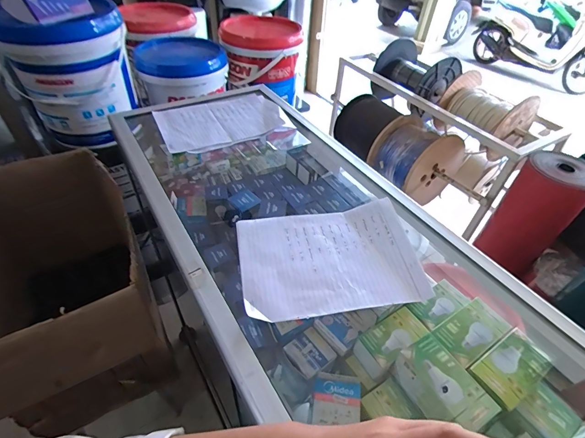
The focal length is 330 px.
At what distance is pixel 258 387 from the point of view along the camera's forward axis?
34.9cm

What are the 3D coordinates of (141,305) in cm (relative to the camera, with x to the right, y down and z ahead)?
(-28.4, 16.3, 61.6)

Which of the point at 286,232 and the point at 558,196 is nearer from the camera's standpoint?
the point at 286,232

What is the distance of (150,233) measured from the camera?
1325mm

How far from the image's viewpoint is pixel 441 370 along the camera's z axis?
43.8cm

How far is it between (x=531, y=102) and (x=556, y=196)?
0.372m

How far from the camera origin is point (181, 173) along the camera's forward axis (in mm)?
884

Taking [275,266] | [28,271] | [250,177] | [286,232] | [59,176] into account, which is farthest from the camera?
[28,271]

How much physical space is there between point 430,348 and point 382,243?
0.159m

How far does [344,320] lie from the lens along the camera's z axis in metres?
0.542

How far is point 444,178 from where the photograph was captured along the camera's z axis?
1.447 meters

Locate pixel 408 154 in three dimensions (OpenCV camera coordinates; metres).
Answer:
(0.496, -0.277, 1.407)

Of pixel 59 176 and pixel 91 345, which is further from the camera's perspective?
pixel 59 176

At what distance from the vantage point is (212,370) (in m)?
1.491

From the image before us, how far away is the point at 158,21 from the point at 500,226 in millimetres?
1631

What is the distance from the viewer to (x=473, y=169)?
6.307 ft

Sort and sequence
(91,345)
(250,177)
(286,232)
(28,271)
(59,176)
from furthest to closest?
(28,271), (59,176), (250,177), (91,345), (286,232)

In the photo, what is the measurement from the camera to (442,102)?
1.459 metres

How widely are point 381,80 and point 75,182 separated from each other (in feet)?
5.076

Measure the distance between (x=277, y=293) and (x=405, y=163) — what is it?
1151mm

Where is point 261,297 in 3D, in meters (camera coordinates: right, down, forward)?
(-0.040, 0.100, 0.420)

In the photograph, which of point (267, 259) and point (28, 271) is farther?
point (28, 271)

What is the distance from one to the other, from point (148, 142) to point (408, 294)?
1050 mm
